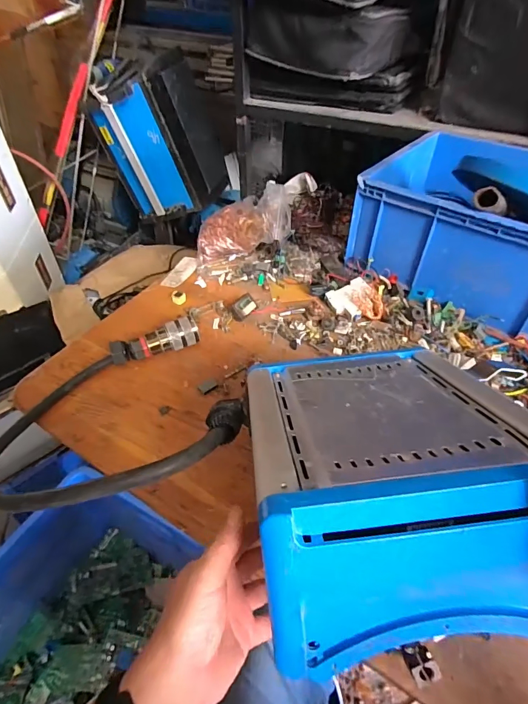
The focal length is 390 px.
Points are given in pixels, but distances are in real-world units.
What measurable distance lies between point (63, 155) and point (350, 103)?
34.89 inches

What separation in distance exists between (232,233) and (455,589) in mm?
646

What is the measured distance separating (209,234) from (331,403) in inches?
19.72

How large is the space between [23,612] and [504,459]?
98.8 centimetres

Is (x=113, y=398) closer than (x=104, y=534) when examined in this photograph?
Yes

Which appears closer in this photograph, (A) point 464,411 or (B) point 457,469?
(B) point 457,469

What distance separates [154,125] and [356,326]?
88.5 cm

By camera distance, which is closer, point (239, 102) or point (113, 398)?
point (113, 398)

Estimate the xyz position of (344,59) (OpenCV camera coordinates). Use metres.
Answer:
(0.172, -0.628, 0.821)

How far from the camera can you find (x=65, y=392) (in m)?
0.57

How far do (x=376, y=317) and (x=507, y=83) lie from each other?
0.55m

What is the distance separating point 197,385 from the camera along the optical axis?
22.95 inches

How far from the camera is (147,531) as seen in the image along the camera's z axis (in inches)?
39.37

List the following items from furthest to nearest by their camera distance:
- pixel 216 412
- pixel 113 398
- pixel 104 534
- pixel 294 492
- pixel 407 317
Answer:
pixel 104 534
pixel 407 317
pixel 113 398
pixel 216 412
pixel 294 492

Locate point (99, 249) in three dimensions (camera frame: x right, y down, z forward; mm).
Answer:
(-600, -375, 1412)

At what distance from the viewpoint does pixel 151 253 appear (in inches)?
49.58

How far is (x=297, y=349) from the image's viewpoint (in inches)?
25.05

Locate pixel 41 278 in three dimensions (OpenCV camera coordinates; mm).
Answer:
(-657, -217, 1143)

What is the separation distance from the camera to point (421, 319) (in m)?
0.65

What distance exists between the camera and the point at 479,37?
73.5 centimetres

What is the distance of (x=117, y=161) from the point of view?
3.953 feet

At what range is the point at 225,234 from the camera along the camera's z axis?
2.446 ft

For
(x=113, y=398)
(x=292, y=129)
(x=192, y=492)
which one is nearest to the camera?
(x=192, y=492)
